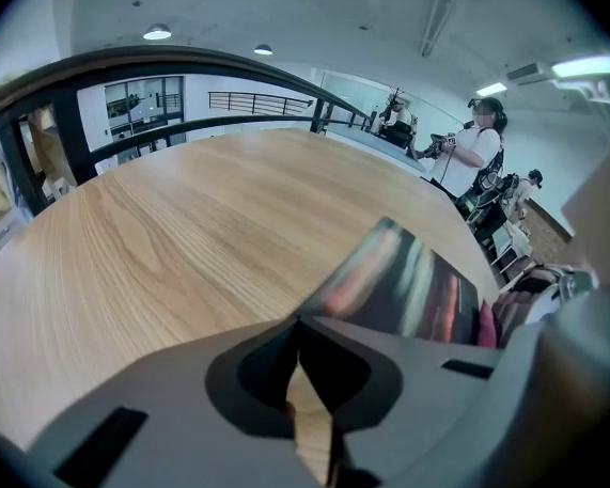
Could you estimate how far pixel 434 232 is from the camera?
0.881 feet

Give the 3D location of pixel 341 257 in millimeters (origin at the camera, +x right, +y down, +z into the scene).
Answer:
(38, 15, 166)

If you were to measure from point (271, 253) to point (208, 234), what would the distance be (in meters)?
0.066

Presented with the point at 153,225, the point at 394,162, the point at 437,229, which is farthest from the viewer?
the point at 394,162

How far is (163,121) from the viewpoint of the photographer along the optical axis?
327.2 centimetres

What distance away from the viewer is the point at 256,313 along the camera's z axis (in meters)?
0.109

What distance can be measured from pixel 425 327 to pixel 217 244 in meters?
0.217

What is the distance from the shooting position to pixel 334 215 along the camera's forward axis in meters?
0.218

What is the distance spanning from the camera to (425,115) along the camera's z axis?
2.984 m

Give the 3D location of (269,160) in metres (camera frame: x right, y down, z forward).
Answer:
(-0.071, -0.172, 0.302)

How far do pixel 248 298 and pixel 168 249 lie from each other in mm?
90

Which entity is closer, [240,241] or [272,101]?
[240,241]

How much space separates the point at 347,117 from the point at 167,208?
5091 millimetres

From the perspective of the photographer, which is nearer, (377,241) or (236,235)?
(236,235)

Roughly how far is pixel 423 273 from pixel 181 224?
0.288 meters

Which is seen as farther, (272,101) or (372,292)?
(272,101)

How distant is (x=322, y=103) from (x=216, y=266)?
54.12 inches

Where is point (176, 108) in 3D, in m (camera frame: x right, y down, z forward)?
(-4.077, -4.384, 3.278)

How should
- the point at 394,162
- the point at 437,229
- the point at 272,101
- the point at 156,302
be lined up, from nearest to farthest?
the point at 156,302, the point at 437,229, the point at 394,162, the point at 272,101

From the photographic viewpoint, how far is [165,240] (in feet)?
0.406

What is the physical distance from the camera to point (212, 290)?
0.110 metres

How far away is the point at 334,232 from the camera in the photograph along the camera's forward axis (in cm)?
19.2

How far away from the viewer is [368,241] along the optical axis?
0.195 m
